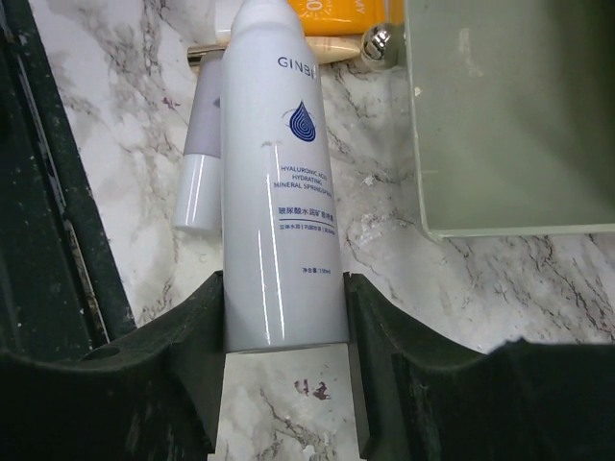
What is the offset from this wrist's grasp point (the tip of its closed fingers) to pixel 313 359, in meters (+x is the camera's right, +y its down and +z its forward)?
(0.008, 0.056, 0.076)

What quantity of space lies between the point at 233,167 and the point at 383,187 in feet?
0.421

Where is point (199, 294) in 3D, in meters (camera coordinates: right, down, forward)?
(-0.036, 0.020, 0.121)

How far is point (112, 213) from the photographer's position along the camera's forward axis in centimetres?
26.0

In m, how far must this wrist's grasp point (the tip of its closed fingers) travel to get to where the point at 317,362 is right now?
0.095

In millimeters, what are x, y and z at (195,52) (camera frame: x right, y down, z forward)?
(-80, -126, 260)

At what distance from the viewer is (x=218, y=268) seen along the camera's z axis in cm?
24.3

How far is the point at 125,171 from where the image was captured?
10.43 inches

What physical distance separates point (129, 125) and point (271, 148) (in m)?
0.190

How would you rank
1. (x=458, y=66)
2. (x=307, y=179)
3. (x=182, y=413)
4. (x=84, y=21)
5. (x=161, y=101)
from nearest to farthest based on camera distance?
(x=182, y=413) → (x=307, y=179) → (x=458, y=66) → (x=161, y=101) → (x=84, y=21)

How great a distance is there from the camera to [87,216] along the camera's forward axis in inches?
10.40

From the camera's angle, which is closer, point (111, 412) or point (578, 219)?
point (111, 412)

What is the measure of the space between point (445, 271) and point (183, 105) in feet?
0.696

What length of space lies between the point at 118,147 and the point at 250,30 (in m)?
0.167

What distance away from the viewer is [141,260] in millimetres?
250

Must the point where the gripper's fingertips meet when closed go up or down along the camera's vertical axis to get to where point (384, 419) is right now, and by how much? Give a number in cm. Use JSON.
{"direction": "down", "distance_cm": 3.2}

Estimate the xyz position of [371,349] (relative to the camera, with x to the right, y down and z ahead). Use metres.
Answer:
(0.018, 0.033, 0.108)

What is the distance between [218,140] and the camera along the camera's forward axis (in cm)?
23.5

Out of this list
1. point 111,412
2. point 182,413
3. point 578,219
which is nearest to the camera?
point 111,412

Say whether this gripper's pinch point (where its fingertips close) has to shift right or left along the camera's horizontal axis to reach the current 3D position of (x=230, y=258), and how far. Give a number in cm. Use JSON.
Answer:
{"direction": "left", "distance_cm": 2.1}

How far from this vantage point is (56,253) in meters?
0.260

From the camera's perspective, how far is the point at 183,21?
0.284 m

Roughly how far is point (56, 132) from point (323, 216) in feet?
0.846

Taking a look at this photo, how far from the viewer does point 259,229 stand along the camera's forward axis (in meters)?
0.124

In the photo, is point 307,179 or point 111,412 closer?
point 111,412

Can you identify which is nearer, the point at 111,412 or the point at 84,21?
the point at 111,412

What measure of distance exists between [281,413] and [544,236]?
0.618ft
